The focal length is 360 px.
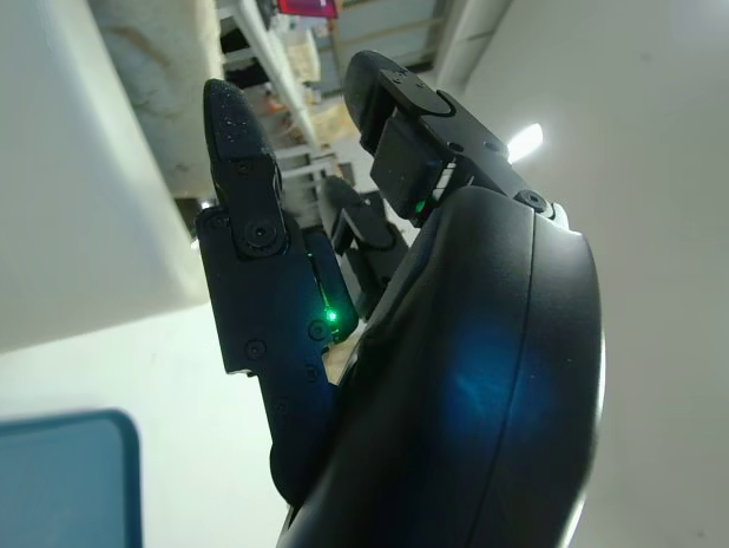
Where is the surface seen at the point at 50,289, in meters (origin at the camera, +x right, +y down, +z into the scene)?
(-0.123, 0.006, 0.133)

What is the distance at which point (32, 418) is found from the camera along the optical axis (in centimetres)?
21.2

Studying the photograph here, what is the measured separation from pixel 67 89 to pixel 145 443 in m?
0.30

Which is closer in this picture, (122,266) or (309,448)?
(309,448)

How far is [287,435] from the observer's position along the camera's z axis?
67 millimetres

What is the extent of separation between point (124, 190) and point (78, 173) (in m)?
0.01

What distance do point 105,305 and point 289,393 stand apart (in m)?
0.12

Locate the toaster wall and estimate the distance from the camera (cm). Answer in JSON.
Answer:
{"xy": [79, 168], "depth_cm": 11.1}

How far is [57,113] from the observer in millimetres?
103

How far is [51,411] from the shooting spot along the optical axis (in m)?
0.23

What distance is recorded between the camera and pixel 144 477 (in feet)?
0.97

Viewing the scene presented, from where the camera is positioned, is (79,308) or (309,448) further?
(79,308)

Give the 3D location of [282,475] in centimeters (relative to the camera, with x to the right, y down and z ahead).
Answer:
(-1.5, 3.7, 6.6)

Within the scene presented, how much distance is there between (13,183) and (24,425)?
180 millimetres

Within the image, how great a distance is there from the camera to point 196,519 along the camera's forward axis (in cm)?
35.1

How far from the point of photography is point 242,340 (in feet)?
0.23

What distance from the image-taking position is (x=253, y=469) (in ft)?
1.64

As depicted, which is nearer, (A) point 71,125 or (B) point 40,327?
(A) point 71,125
